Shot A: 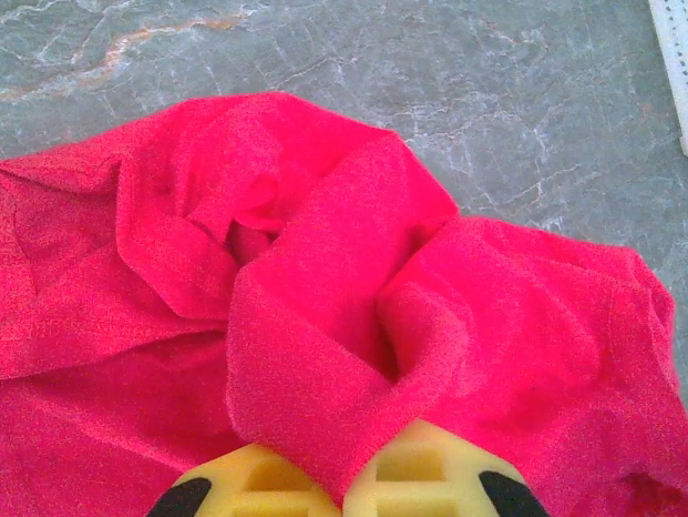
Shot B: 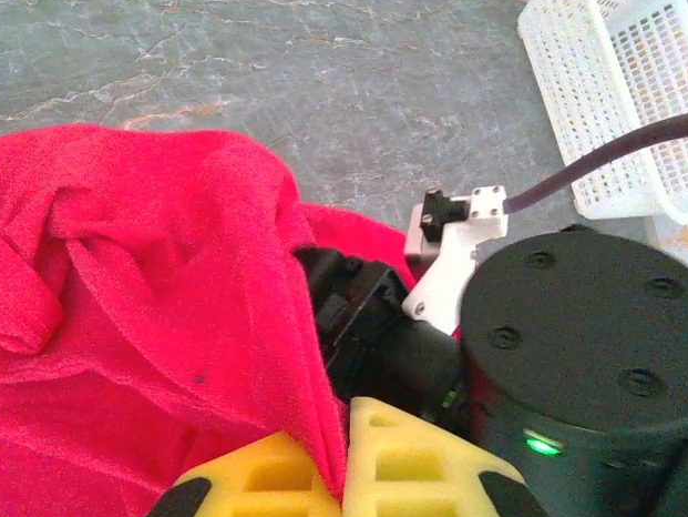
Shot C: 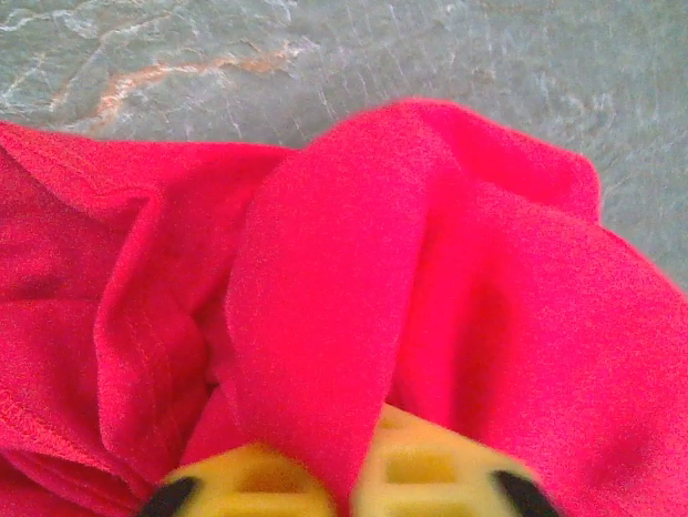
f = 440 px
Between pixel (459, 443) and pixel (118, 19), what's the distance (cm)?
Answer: 18.1 centimeters
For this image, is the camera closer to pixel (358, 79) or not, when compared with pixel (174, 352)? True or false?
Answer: False
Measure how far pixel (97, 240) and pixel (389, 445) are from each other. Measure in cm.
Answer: 12.6 centimeters
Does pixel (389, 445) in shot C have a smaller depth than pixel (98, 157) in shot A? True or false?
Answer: True
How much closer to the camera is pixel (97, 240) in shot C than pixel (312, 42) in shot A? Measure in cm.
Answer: 12.0 centimeters
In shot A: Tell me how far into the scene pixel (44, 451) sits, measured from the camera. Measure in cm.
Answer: 16.1 centimeters
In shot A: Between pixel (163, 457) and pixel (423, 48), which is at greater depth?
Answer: Pixel (423, 48)
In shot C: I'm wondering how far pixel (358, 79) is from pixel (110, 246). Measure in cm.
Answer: 13.5 centimeters
